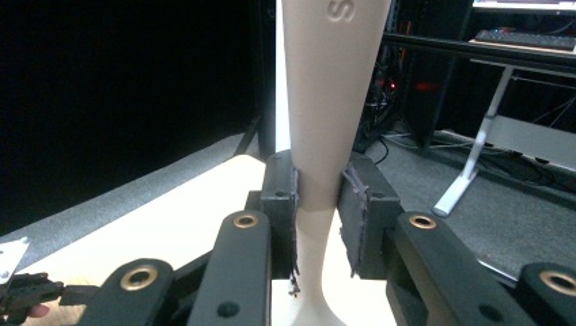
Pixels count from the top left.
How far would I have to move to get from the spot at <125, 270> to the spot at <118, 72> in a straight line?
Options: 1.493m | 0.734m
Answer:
1.493m
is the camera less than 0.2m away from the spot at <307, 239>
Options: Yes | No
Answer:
Yes
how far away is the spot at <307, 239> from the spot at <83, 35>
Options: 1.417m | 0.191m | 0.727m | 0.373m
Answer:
1.417m
